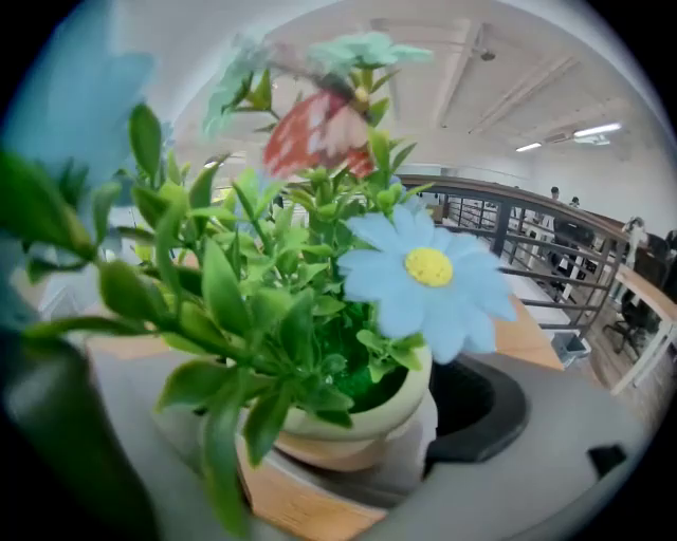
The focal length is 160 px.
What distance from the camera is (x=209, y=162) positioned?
3.501 m

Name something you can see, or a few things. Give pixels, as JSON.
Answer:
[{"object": "small cream pot", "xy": [355, 417]}]
